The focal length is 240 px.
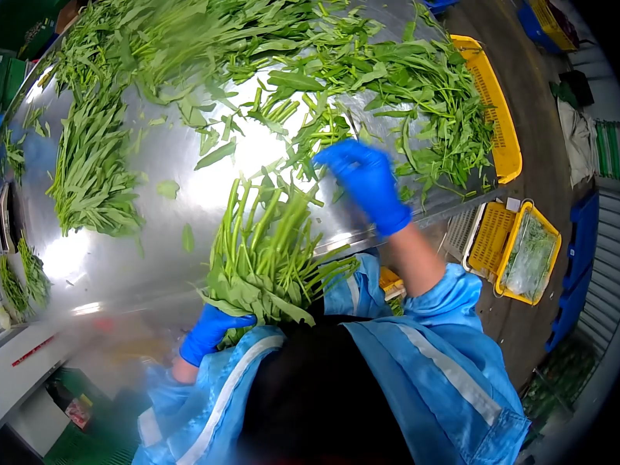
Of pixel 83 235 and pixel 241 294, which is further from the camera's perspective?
pixel 83 235

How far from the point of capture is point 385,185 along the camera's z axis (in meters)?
0.289

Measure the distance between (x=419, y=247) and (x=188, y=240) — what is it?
45.9 cm

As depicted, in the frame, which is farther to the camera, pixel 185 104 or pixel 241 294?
pixel 185 104

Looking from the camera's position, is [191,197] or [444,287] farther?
[191,197]

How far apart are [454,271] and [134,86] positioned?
2.550 feet

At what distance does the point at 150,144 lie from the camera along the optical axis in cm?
43.7

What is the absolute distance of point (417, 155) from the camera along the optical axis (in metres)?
0.473

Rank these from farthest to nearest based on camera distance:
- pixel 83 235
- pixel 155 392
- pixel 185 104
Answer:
pixel 83 235 > pixel 185 104 > pixel 155 392

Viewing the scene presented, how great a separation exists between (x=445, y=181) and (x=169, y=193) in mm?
633

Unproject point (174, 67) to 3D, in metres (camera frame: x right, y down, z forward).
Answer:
(-0.290, -0.371, 0.374)

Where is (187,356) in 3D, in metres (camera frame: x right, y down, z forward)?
(-0.187, 0.199, 0.305)

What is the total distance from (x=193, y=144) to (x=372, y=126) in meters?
0.382

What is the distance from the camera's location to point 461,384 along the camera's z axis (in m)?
0.145

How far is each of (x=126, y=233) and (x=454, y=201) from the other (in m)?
0.812

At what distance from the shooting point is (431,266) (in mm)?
292

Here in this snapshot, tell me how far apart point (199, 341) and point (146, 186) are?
1.244ft

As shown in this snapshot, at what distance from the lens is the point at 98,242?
472 millimetres

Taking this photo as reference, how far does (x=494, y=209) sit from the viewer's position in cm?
93.8

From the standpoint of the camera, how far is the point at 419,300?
1.006 ft

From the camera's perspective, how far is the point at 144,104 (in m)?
0.409

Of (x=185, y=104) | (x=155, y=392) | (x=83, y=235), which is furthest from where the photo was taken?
(x=83, y=235)

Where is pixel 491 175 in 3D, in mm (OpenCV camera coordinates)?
(496, -147, 493)
